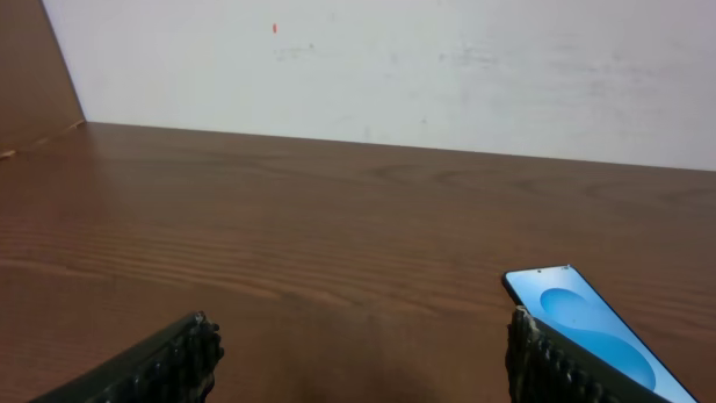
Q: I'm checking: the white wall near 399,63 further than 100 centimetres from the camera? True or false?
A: false
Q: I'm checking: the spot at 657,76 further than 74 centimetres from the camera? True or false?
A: false
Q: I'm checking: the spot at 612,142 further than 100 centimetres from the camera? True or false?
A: false
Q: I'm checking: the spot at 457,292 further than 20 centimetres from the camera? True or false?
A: true
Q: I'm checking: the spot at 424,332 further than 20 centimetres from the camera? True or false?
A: true
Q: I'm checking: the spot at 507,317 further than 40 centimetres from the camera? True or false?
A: false
